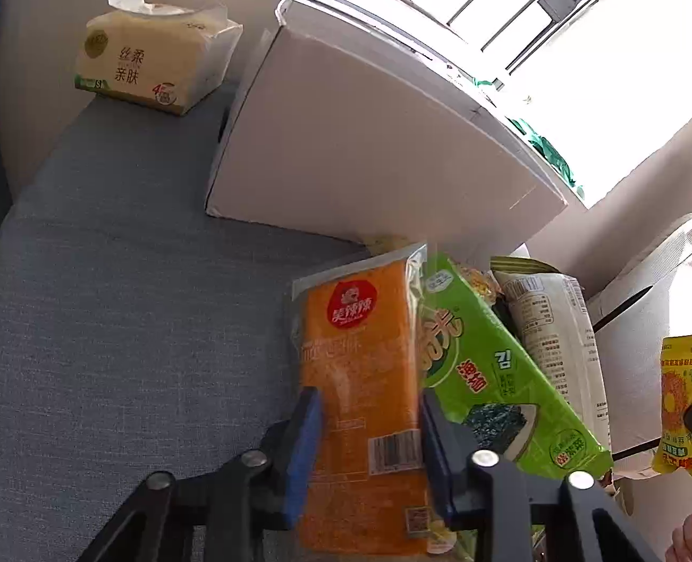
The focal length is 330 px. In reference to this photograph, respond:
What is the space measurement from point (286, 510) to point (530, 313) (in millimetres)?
191

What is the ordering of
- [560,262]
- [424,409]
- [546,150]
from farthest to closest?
[560,262] > [546,150] > [424,409]

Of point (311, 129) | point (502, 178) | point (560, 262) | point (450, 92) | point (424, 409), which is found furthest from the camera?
point (560, 262)

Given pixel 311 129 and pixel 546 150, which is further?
pixel 546 150

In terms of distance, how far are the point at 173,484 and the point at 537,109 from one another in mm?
1101

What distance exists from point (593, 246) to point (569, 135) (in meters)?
0.324

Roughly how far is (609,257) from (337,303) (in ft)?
3.496

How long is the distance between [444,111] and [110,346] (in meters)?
0.204

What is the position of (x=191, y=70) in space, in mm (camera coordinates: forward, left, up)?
(200, 125, 170)

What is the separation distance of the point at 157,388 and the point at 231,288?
0.220ft

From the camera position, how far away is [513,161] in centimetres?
20.4

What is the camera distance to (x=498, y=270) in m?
0.225

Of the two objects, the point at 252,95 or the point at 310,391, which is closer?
the point at 310,391

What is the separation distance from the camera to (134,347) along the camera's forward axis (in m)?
0.122

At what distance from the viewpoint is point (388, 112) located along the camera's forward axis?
0.507ft

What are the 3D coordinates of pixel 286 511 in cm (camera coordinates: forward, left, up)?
(6.1, 1.5, -5.2)

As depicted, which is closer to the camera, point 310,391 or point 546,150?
point 310,391

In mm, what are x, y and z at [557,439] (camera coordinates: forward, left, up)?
(91, -77, -57)

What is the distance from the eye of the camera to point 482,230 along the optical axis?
0.889 feet

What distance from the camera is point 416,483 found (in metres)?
0.085

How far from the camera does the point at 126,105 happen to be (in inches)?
8.13

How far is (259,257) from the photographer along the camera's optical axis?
189 mm

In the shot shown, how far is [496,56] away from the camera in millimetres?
736
